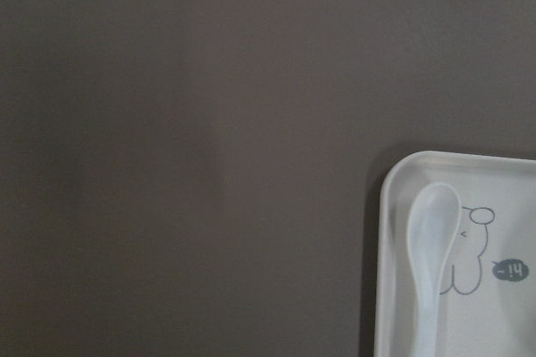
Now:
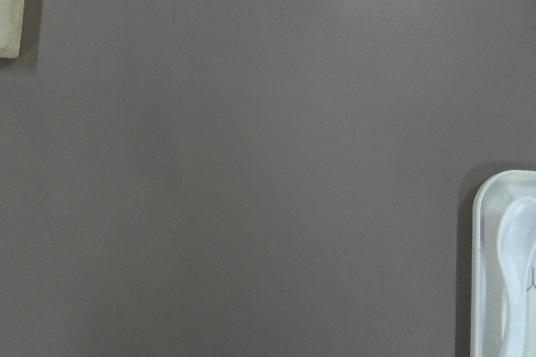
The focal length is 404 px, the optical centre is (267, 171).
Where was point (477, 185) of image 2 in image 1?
[386, 168]
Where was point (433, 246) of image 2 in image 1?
[334, 240]
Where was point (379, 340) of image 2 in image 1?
[266, 348]
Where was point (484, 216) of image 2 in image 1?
[395, 204]
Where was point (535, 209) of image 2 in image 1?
[451, 196]
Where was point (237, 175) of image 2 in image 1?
[99, 153]
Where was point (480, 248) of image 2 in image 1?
[390, 242]
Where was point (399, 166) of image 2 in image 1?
[296, 146]
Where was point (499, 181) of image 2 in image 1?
[411, 164]
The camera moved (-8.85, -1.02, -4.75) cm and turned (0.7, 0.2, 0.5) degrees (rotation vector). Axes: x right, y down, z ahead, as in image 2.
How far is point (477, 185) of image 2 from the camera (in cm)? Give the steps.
In image 1: (386, 168)
Lens distortion: small
Corrected for the turn = (386, 168) rotated by (-0.7, -0.2, -0.5) degrees = (384, 172)
Shift in x = 384 - 477 = -93 px
Pixels from centre = 384 - 267 = 117 px
Depth = (focal length * move right - pixels from centre * move ahead) / shift = (404 * (-8.85) - 117 * (-4.75)) / (-93) = (-3575.4 - (-555.75)) / (-93) = -3019.65 / (-93) = 32.5 cm
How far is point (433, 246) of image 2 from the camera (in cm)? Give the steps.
In image 1: (334, 240)
Lens distortion: small
Corrected for the turn = (334, 240) rotated by (-0.7, -0.2, -0.5) degrees = (333, 244)
Shift in x = 333 - 433 = -100 px
Pixels from centre = 333 - 267 = 66 px
Depth = (focal length * move right - pixels from centre * move ahead) / shift = (404 * (-8.85) - 66 * (-4.75)) / (-100) = (-3575.4 - (-313.5)) / (-100) = -3261.9 / (-100) = 32.6 cm
